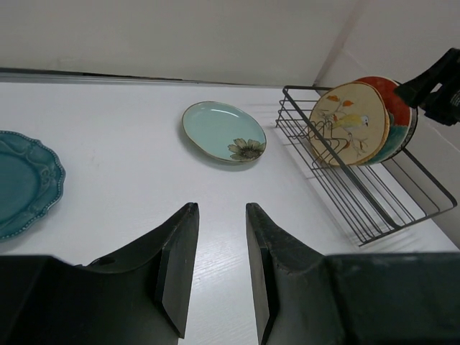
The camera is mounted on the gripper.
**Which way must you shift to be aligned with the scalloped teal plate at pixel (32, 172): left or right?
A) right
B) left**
B

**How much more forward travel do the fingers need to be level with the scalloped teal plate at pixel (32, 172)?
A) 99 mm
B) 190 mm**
B

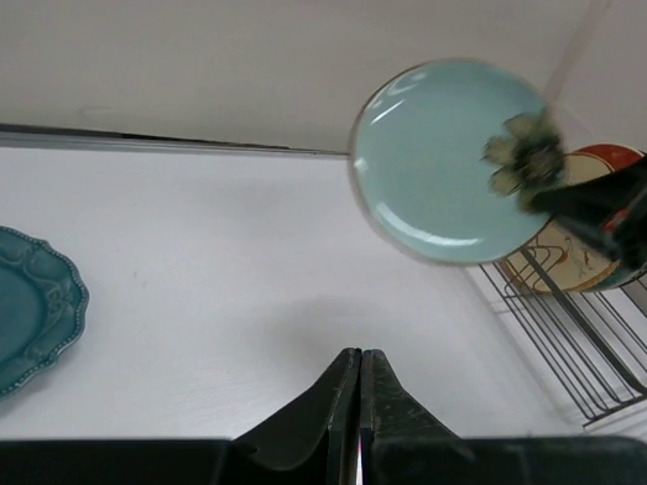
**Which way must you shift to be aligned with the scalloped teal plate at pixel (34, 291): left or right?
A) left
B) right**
A

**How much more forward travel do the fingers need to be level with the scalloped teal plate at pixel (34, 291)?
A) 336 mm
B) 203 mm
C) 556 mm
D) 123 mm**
B

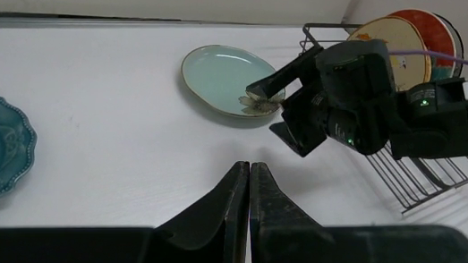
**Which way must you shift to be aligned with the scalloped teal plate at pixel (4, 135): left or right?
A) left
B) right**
A

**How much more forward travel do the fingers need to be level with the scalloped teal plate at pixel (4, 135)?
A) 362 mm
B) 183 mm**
B

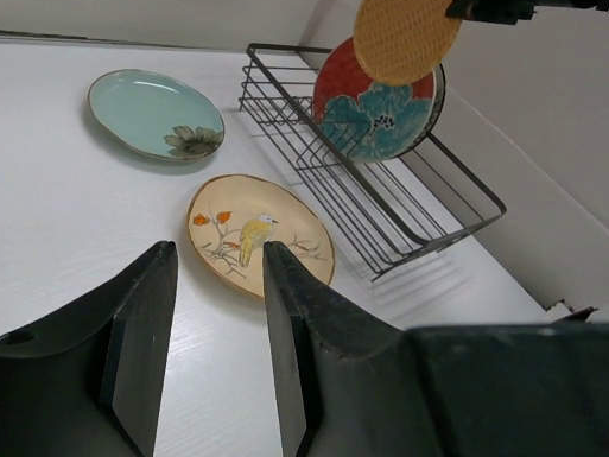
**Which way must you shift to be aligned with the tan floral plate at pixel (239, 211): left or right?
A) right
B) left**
A

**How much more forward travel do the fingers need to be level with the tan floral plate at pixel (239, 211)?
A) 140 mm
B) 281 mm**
B

